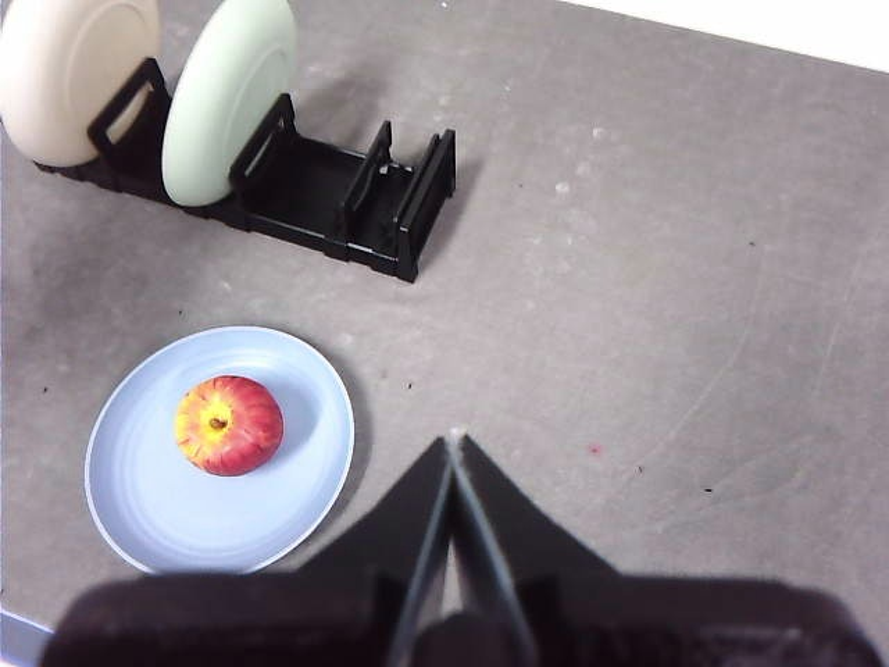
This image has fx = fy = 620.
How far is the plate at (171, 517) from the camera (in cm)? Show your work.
True size: about 20.1 cm
Opposite edges: (88, 449), (352, 449)
Apparent size = 352 - 88 = 264 px
Distance from the camera = focal length * true size / apparent size = 620 * 20.1 / 264 = 47.2 cm
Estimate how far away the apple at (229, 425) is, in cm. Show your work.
True size: about 7.1 cm
Opposite edges: (229, 375), (229, 475)
Apparent size = 475 - 375 = 100 px
Distance from the camera = focal length * true size / apparent size = 620 * 7.1 / 100 = 44.0 cm
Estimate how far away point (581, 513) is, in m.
0.480
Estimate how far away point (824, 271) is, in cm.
58.1
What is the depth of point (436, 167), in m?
0.539
